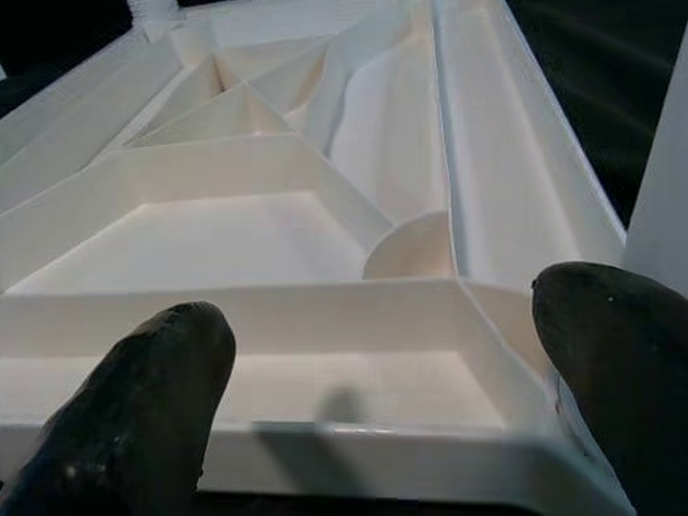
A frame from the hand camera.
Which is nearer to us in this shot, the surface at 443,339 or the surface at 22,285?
surface at 443,339
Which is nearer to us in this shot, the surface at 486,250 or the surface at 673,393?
surface at 673,393
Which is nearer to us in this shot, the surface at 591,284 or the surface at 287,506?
surface at 591,284
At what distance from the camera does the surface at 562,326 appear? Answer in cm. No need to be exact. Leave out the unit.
9
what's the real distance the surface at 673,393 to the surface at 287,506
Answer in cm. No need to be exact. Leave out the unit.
9
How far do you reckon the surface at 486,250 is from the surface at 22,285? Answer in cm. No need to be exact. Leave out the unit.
18
